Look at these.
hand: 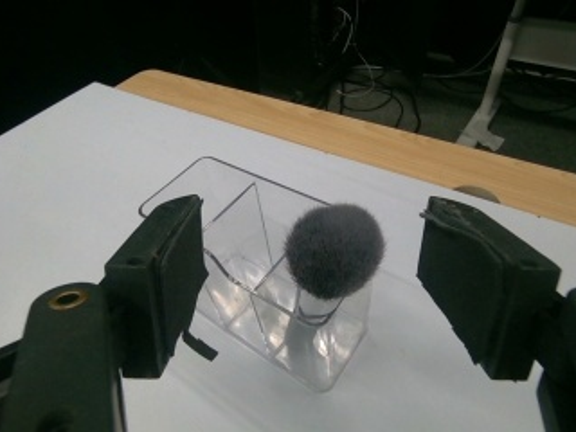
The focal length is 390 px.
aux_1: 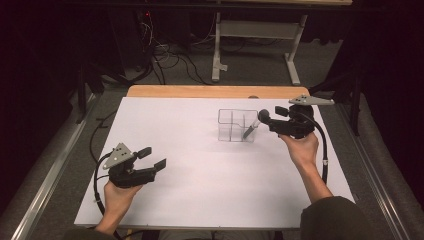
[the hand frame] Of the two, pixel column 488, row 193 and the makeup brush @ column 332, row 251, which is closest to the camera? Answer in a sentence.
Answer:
Comparing pixel column 488, row 193 with the makeup brush @ column 332, row 251, the nearer to the camera is the makeup brush @ column 332, row 251.
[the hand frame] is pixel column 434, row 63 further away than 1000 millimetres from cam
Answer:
Yes
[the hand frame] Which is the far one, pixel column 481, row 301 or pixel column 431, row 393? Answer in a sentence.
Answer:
In terms of distance to the camera, between pixel column 481, row 301 and pixel column 431, row 393 the larger belongs to pixel column 431, row 393.
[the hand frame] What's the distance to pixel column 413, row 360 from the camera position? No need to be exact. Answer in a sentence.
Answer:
Pixel column 413, row 360 lies at roughly 254 millimetres from the camera.
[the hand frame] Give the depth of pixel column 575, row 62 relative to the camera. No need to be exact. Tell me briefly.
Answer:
Pixel column 575, row 62 is at a depth of 1337 millimetres.
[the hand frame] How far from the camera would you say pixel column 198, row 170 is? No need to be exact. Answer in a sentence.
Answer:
Pixel column 198, row 170 lies at roughly 256 millimetres from the camera.
